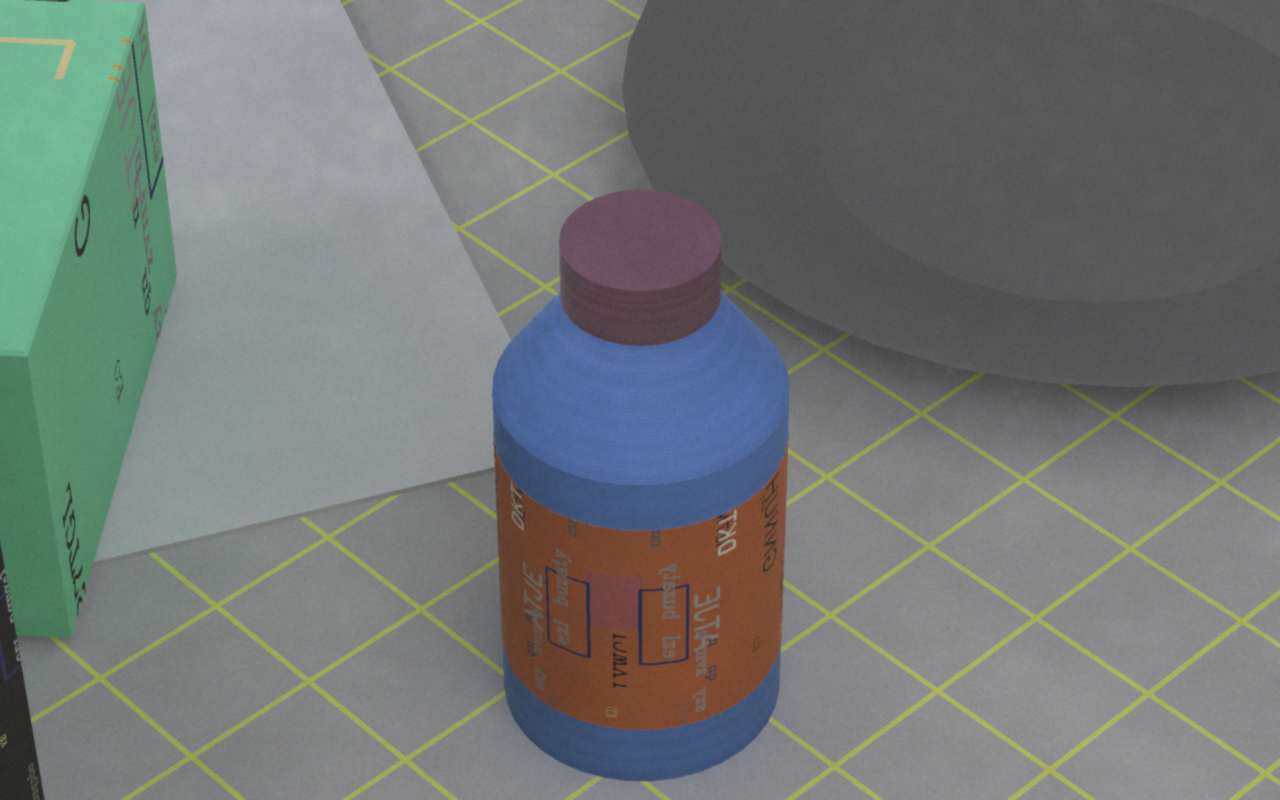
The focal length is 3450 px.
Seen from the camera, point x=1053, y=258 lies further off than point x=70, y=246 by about 4.4 inches.
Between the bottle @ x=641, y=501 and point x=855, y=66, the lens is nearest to the bottle @ x=641, y=501.
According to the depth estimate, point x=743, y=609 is 26.3 inches from the camera.
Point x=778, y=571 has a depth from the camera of 26.7 inches.
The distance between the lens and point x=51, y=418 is 27.1 inches.
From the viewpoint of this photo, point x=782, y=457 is 25.9 inches away.
